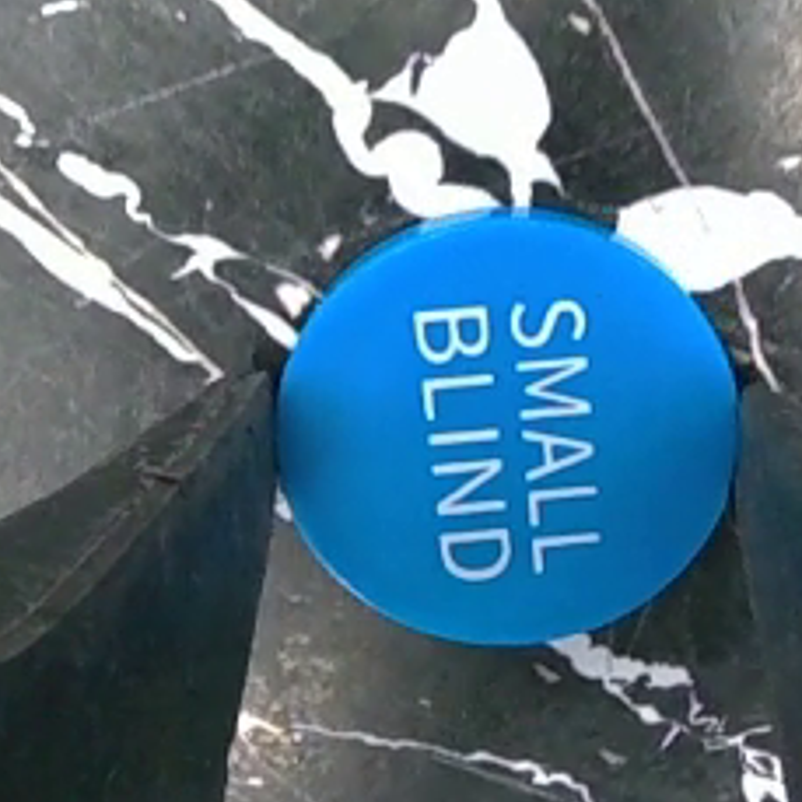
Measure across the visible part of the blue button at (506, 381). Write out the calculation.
Actual span ~ 4.8 cm
Edge pixels: (506, 215), (506, 642)
Span in the image = 642 - 215 = 427 px
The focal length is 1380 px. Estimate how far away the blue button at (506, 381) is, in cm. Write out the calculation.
Distance = focal length * actual span / span in the image = 1380 * 4.8 / 427 = 15.5 cm
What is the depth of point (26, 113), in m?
0.14
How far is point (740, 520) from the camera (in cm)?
14.3
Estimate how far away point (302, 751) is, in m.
0.17
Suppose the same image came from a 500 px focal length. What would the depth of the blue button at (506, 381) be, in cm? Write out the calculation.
Distance = focal length * actual span / span in the image = 500 * 4.8 / 427 = 5.6 cm
